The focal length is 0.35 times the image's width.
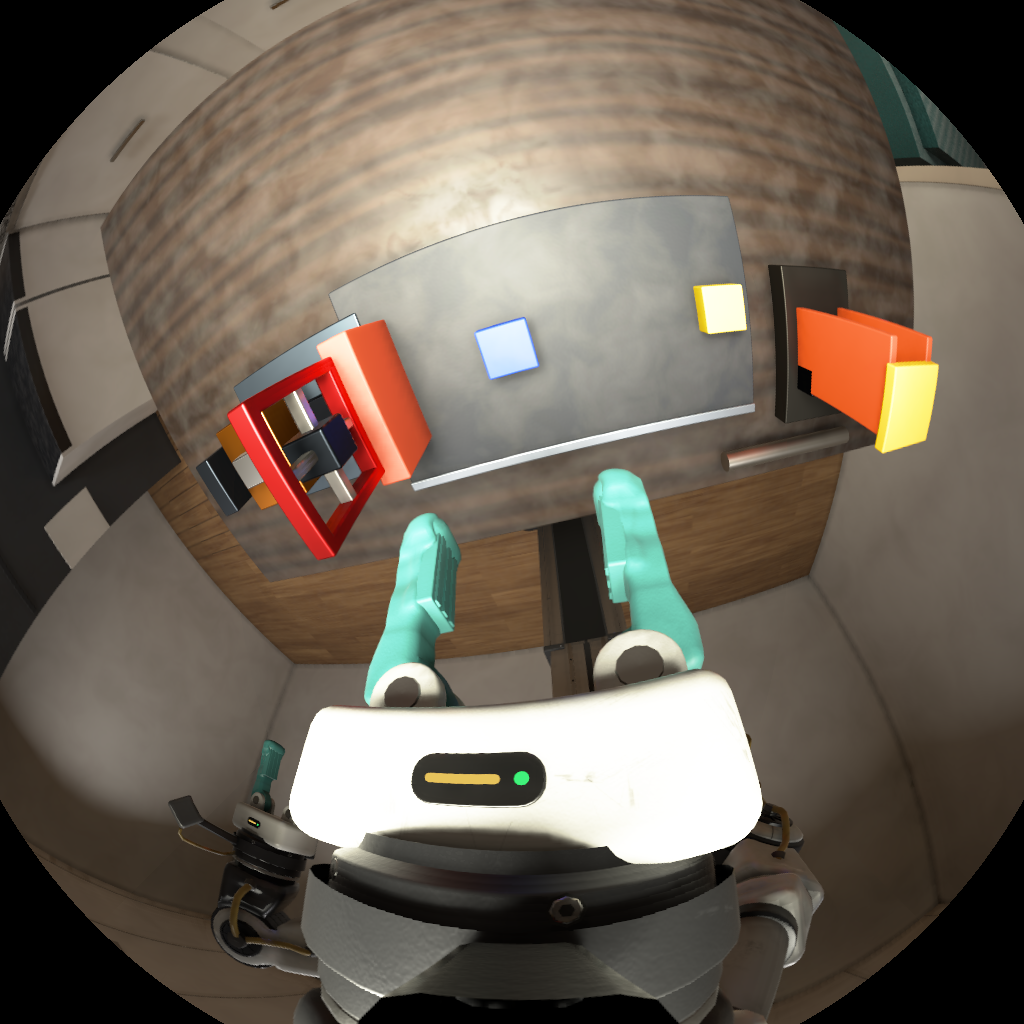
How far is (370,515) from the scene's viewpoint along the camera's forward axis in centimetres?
42.8

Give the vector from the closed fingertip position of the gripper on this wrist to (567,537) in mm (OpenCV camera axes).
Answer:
(182, 83, 1053)

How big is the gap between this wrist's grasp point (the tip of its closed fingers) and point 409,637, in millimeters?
57

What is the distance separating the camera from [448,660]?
2495 millimetres

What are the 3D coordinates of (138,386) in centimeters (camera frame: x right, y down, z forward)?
(-181.5, -61.0, 94.4)

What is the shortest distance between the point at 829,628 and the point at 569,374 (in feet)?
8.667

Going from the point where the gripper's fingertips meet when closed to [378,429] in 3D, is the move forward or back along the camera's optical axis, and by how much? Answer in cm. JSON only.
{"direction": "forward", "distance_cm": 12.1}

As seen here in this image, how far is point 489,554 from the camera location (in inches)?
73.75

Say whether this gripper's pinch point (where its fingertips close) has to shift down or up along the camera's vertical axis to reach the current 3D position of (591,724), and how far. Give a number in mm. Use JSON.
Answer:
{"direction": "down", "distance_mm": 25}

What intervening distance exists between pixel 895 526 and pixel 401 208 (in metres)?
2.280

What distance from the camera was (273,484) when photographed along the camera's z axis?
155mm

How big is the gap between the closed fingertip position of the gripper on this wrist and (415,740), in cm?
8.7

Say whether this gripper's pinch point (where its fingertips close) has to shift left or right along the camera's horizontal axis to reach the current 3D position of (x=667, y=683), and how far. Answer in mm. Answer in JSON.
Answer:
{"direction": "right", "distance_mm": 18}

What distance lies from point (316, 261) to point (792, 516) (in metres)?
2.412

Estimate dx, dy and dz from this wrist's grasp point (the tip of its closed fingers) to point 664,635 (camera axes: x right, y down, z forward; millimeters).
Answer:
(26, 22, -61)

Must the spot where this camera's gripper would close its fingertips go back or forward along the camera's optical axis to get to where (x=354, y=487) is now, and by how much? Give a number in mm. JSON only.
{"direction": "forward", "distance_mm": 110}

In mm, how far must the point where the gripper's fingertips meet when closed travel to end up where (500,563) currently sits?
1810

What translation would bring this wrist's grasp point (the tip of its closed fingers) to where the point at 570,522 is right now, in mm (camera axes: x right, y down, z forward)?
(202, 34, 1112)

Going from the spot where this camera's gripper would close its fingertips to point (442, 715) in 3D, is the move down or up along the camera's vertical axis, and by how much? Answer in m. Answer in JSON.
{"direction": "down", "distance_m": 0.029}

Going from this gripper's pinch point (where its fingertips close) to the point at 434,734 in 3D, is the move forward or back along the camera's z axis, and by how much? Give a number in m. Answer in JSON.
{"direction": "back", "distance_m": 0.079}
